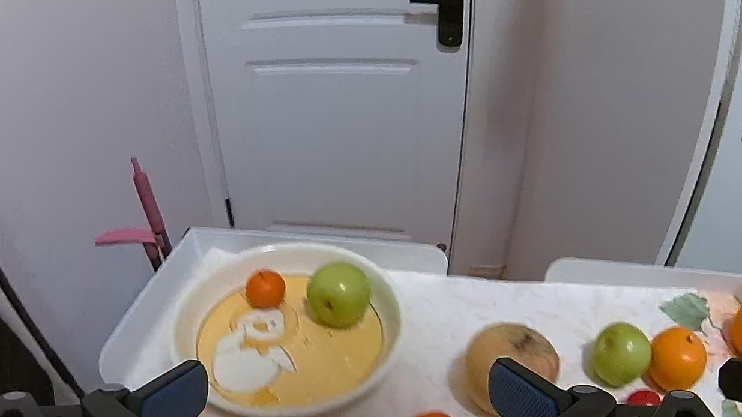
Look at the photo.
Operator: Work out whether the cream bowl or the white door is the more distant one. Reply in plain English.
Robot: The white door sits farther back.
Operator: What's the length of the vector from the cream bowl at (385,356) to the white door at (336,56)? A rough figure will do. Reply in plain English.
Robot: roughly 40 inches
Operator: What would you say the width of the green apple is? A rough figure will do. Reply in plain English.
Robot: Looks like 2 inches.
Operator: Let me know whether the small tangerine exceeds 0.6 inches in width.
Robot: yes
